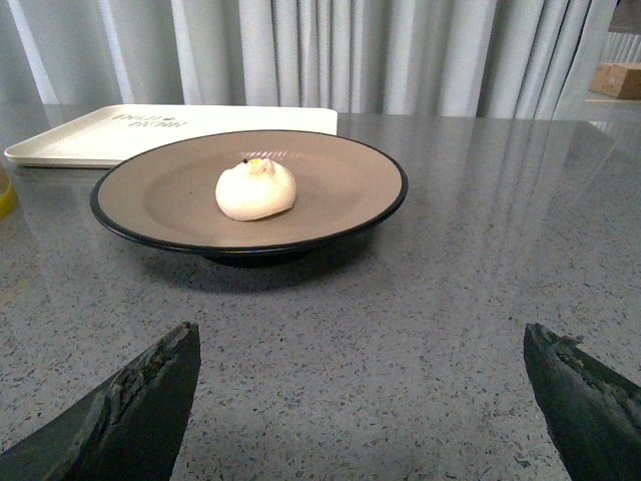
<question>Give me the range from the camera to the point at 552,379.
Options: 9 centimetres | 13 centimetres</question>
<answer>9 centimetres</answer>
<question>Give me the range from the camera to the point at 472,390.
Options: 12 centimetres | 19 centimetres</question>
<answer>19 centimetres</answer>
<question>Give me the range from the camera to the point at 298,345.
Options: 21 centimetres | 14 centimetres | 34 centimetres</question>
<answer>21 centimetres</answer>
